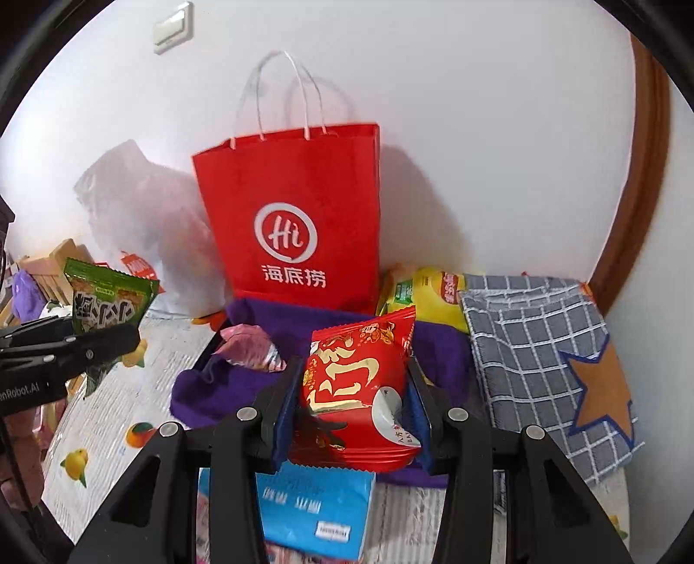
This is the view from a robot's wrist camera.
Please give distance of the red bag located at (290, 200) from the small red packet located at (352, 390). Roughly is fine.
25 centimetres.

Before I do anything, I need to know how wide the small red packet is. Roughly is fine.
4 centimetres.

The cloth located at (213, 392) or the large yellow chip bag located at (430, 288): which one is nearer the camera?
The cloth.

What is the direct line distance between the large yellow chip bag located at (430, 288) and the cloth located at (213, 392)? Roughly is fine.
34 centimetres.

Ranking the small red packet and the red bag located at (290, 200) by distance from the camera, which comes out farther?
The red bag.

